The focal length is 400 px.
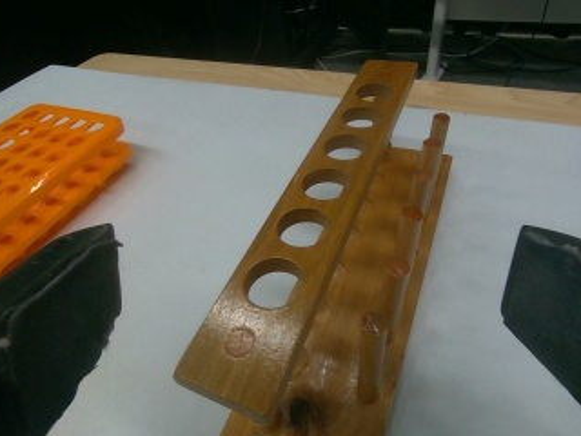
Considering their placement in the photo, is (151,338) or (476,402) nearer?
(476,402)

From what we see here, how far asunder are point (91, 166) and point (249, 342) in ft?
0.89

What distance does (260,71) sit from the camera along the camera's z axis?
1.744 ft

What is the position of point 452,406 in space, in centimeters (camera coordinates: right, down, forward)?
(7.7, 8.9, 19.1)

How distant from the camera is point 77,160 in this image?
0.30 meters

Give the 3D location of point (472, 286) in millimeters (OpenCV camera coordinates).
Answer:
(107, 40, 237)

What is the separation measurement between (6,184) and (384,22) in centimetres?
159.4

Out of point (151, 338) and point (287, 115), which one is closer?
point (151, 338)

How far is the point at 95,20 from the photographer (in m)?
1.34

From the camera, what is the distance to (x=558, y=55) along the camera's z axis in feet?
5.65

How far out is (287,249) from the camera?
0.520 feet

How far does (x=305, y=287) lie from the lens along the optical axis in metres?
0.14

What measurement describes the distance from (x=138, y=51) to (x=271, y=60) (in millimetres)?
534

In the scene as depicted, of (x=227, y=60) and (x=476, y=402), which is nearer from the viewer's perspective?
(x=476, y=402)

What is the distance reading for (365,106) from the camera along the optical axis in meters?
0.23

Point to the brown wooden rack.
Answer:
(322, 238)

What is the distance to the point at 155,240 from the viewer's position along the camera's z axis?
0.960ft

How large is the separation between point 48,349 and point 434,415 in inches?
7.12
